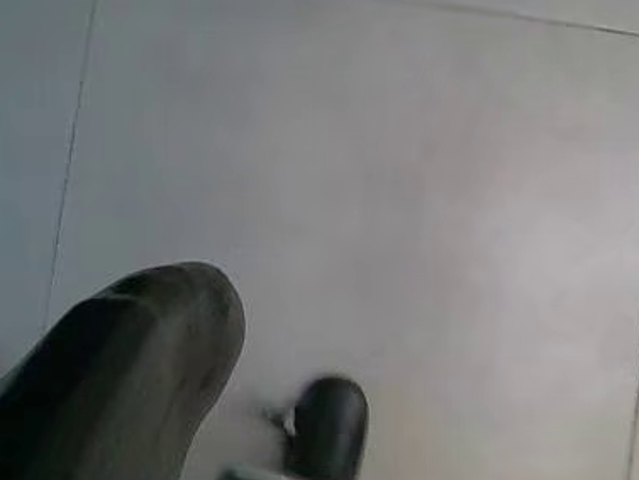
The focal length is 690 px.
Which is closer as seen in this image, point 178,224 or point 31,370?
point 31,370

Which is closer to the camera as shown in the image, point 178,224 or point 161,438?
point 161,438

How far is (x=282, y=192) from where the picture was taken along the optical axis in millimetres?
652

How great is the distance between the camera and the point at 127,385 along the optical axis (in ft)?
0.233

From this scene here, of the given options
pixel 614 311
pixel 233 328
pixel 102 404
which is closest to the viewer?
pixel 102 404

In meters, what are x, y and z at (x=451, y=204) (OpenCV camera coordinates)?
(0.125, -0.034, 0.639)

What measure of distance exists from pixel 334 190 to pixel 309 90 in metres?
0.097

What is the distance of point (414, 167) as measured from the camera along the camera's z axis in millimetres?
641

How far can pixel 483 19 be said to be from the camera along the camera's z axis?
63.5 cm

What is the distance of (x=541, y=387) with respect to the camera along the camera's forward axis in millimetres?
625

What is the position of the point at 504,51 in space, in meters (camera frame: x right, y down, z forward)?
(0.175, -0.178, 0.633)

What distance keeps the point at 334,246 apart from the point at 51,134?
28.5 centimetres

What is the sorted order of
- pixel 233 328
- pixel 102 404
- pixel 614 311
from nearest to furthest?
pixel 102 404, pixel 233 328, pixel 614 311

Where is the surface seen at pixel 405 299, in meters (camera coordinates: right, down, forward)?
(0.082, 0.055, 0.640)

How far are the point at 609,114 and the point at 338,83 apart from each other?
0.853 feet

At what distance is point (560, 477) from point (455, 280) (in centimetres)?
20.8

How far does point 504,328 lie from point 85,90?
1.480 ft

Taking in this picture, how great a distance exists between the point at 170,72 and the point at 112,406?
629 mm

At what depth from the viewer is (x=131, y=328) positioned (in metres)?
0.076

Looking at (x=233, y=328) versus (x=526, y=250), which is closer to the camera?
(x=233, y=328)

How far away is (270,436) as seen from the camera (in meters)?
0.651

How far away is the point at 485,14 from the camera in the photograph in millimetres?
634

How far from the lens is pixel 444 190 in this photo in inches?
25.18
